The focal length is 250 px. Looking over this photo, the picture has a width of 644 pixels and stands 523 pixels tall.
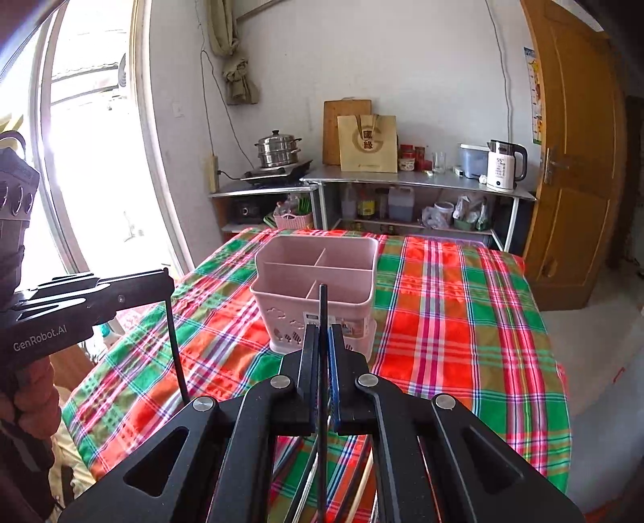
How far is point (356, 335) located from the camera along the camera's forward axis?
11.08 inches

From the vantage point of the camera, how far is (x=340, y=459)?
0.204 metres

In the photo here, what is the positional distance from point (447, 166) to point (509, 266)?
110.7 centimetres

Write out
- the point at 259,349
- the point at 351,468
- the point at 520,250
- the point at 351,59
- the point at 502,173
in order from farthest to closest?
the point at 351,59 > the point at 520,250 > the point at 502,173 > the point at 259,349 > the point at 351,468

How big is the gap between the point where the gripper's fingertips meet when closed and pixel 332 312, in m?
0.140

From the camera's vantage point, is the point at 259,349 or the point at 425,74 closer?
the point at 259,349

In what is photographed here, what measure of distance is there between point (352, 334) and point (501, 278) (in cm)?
36.8

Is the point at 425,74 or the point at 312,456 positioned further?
the point at 425,74

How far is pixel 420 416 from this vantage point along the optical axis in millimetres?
64

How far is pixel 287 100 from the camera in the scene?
1.399 m

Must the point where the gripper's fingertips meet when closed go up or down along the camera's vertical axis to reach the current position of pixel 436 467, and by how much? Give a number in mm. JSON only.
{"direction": "down", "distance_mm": 19}

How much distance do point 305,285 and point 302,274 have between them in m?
0.015

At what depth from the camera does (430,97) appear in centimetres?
110.1

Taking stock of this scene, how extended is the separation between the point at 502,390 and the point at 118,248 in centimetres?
417.6

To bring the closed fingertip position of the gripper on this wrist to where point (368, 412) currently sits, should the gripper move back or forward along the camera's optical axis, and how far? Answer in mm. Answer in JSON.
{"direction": "back", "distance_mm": 62}

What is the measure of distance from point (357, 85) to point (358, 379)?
5.431 ft

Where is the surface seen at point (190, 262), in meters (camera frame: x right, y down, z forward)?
(-0.821, -0.045, 1.428)

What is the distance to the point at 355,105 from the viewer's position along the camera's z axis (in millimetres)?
1266

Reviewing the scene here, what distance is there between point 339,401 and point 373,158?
1334 mm

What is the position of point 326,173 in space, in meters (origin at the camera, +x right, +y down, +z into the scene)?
(0.033, -0.527, 1.279)

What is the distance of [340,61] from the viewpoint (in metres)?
1.149

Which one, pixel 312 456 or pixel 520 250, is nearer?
pixel 312 456

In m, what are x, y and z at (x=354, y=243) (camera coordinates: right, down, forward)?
(0.045, -0.034, 0.319)

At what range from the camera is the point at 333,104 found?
1313mm

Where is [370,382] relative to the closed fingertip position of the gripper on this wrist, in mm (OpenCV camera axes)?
(16, 2, -52)

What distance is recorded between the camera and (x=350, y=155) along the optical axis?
123.0cm

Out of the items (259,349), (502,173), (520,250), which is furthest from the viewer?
(520,250)
